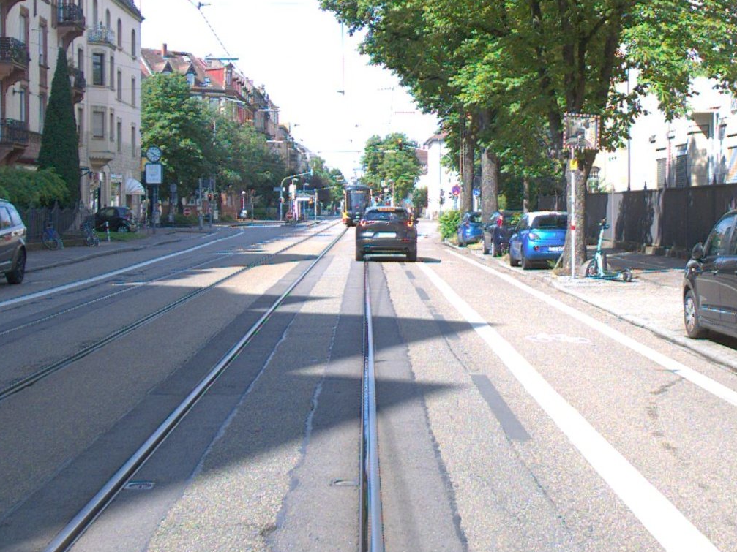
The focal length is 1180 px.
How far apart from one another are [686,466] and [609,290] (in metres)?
15.8

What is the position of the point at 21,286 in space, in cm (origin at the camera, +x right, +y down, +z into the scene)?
(-715, 20, 2484)

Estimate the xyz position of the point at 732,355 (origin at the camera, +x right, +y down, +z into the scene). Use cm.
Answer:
(407, 85, 1311)

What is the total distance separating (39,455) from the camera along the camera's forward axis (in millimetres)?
7614

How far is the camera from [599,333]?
15.4m

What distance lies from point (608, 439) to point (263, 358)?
4904mm

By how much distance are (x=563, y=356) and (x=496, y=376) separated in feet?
6.29

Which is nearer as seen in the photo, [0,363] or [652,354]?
[0,363]

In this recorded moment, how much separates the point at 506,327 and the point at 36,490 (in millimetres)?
9808

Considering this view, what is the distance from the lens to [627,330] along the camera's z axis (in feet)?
52.3

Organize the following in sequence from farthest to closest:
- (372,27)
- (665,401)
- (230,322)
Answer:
(372,27) > (230,322) > (665,401)

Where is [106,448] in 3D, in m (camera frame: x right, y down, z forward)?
(-1.69, 1.06, 7.83)

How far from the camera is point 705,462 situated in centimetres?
751

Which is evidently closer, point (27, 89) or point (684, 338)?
point (684, 338)

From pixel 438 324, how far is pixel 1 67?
43665 mm

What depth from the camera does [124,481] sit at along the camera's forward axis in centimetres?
703

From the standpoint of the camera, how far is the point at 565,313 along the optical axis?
18262 mm

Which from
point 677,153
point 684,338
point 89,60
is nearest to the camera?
point 684,338

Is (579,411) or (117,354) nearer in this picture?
(579,411)

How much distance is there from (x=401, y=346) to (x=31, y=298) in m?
10.2

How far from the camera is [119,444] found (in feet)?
26.0

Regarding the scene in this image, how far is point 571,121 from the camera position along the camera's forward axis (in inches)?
996

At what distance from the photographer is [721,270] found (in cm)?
1352
